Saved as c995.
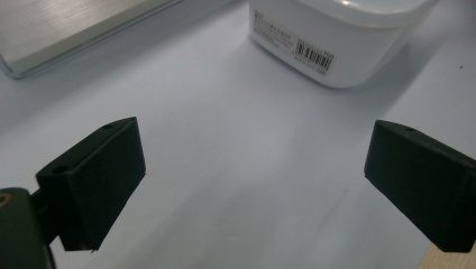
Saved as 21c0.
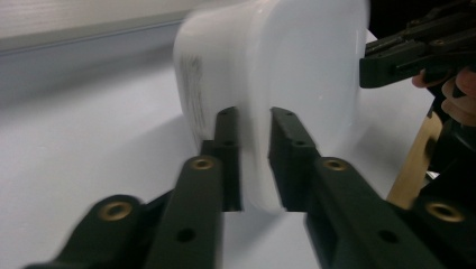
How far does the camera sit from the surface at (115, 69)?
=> Roughly 0.184 m from the viewpoint.
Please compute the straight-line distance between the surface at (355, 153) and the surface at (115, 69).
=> Around 0.237 m.
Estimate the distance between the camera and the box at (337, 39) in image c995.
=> It's about 0.141 m away.
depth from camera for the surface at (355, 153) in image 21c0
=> The surface at (355, 153) in image 21c0 sits about 0.254 m away.
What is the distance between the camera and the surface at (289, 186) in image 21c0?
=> I'd estimate 0.086 m.
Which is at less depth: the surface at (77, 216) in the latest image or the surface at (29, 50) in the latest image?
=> The surface at (77, 216) in the latest image sits closer.
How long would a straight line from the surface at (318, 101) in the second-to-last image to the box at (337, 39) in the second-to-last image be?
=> Just about 0.043 m.
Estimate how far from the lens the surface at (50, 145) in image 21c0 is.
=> The camera is 0.142 m from the surface at (50, 145) in image 21c0.
